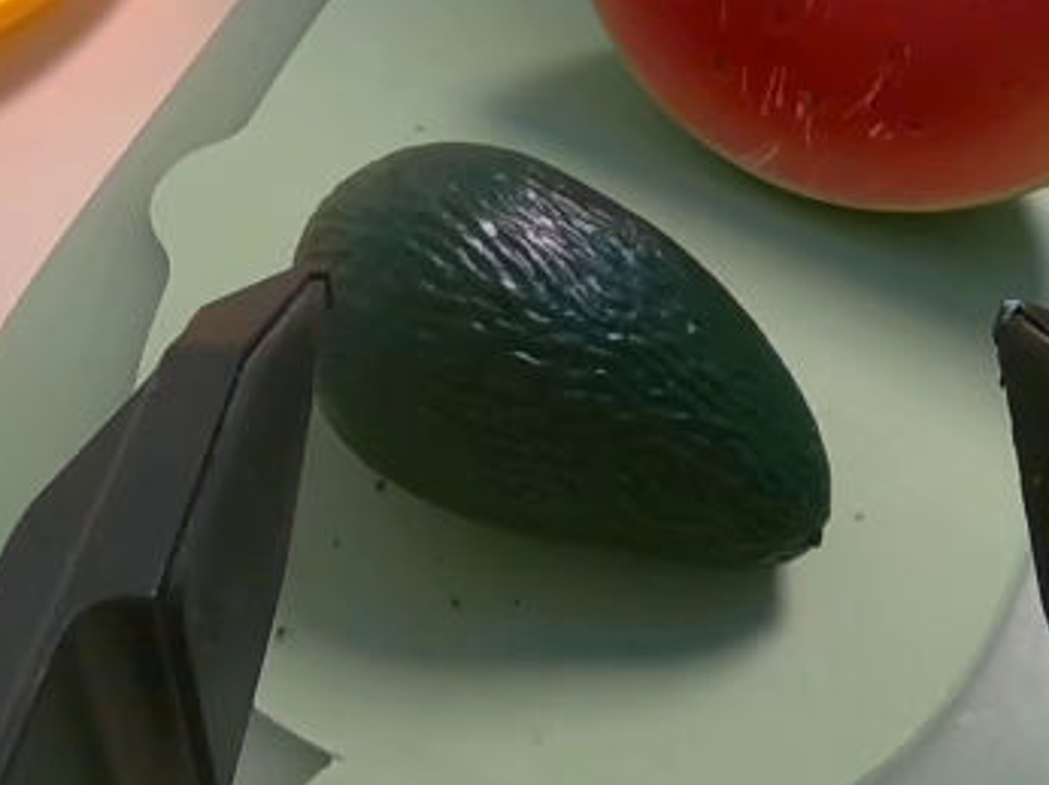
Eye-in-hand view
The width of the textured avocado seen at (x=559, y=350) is 0.049 metres.
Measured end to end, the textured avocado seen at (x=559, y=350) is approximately 0.086 metres.
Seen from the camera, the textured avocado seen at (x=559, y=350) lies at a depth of 0.160 metres.
